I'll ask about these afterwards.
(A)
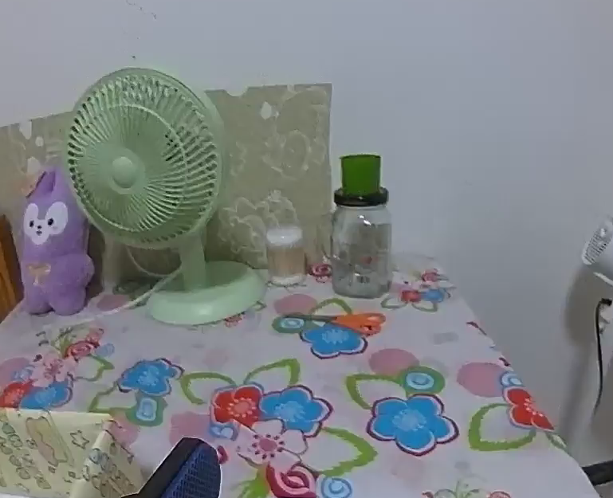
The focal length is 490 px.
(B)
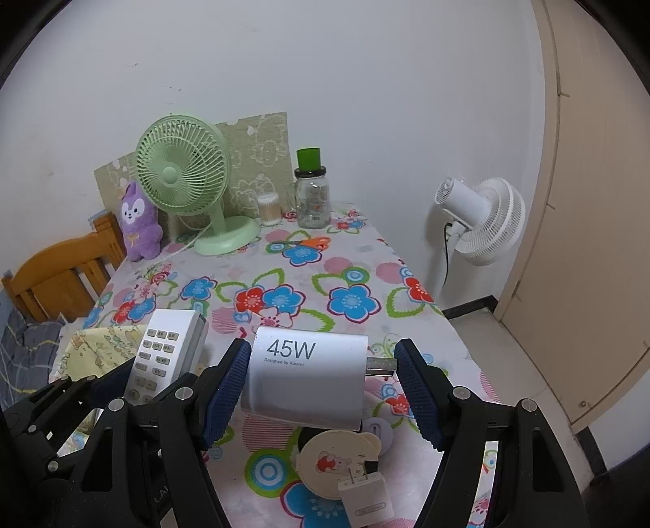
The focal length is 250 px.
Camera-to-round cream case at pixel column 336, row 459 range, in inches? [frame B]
7.2

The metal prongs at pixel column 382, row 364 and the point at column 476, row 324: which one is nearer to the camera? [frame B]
metal prongs at pixel column 382, row 364

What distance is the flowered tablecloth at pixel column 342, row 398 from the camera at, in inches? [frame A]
18.0

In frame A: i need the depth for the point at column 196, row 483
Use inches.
3.8

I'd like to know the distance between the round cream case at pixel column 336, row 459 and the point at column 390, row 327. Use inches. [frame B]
7.8

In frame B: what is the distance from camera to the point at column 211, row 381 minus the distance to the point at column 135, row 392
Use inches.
-1.2

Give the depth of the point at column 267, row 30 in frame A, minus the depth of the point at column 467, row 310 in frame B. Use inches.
-21.6

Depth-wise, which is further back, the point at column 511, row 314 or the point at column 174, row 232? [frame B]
point at column 511, row 314

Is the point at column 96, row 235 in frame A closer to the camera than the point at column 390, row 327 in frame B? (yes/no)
no

